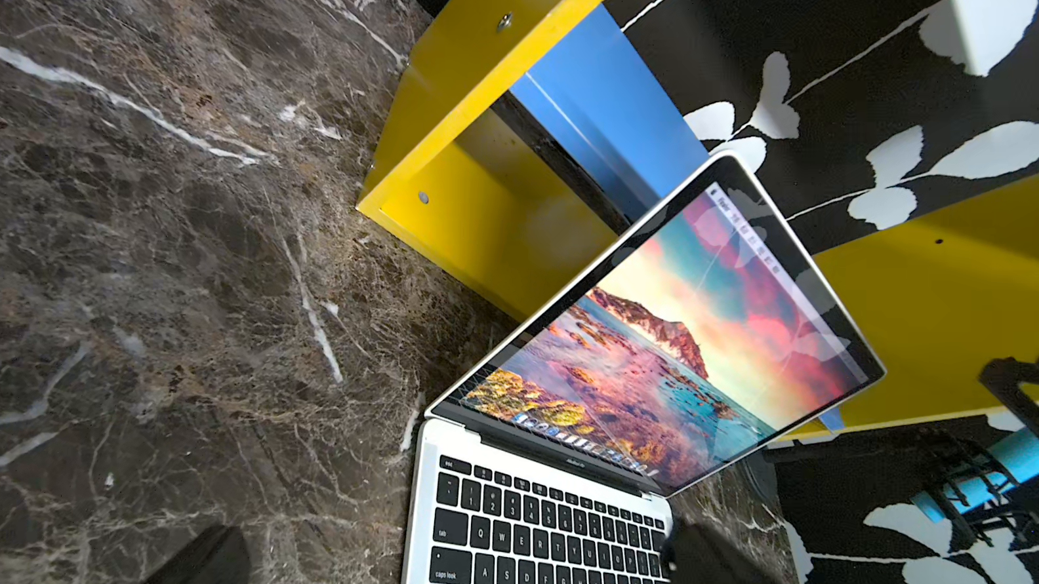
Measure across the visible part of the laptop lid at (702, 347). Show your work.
Physical size ≈ 21.3 cm
Edge pixels: (564, 468), (809, 256)
Apparent size = √((809 - 564)² + (468 - 256)²) = 324 px
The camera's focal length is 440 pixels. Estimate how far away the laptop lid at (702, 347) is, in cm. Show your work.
Distance = focal length × physical size / apparent size = 440 × 21.3 / 324 = 28.9 cm
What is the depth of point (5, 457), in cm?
15.4
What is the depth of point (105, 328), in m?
0.186
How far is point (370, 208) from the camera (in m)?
0.297
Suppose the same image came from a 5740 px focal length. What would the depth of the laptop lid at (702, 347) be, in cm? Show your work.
Distance = focal length × physical size / apparent size = 5740 × 21.3 / 324 = 377.4 cm
